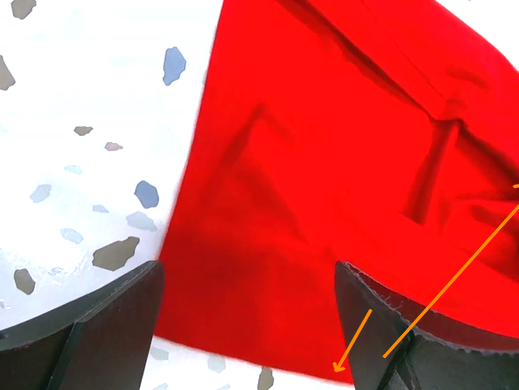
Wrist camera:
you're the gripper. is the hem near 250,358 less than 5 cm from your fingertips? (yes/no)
no

